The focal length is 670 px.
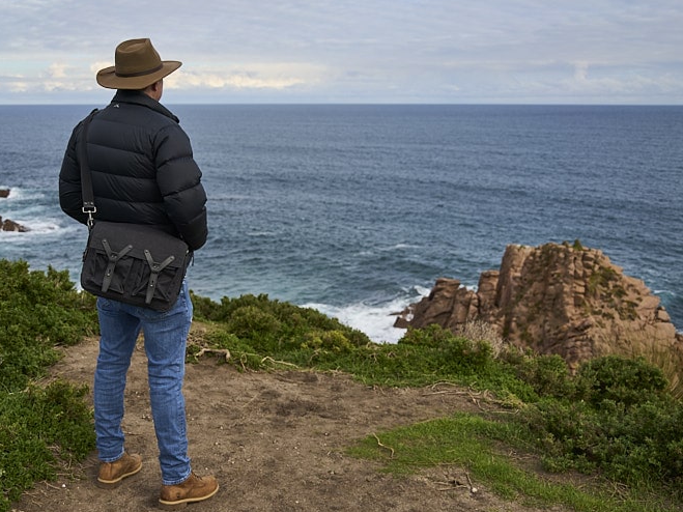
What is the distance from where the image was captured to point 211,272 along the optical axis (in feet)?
123

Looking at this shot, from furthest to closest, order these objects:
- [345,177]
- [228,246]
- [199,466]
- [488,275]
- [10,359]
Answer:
[345,177] → [228,246] → [488,275] → [10,359] → [199,466]

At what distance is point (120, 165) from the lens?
409 centimetres

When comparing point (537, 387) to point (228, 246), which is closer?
point (537, 387)

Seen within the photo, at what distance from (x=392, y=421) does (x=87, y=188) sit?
13.3 feet

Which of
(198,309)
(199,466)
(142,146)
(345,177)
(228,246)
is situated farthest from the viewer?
(345,177)

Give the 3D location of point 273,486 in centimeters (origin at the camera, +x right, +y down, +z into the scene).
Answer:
(-52, 176, 513)

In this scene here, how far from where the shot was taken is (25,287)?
351 inches

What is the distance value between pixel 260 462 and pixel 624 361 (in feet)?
17.6

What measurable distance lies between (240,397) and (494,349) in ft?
14.9

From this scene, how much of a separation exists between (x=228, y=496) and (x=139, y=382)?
9.23 ft

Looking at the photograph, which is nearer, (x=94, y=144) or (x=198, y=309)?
(x=94, y=144)

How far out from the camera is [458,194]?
63.9m

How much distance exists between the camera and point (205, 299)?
12.7m

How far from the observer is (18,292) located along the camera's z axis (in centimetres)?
865

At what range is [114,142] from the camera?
408 centimetres

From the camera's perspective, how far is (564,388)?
8759 millimetres

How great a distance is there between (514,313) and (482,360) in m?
17.1

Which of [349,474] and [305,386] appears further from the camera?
[305,386]

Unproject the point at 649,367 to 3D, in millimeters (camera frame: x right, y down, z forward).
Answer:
(3846, 1395, 8607)

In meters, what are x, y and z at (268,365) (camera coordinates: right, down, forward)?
(-0.92, 1.39, 8.53)

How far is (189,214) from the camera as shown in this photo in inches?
160

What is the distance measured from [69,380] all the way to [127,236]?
145 inches
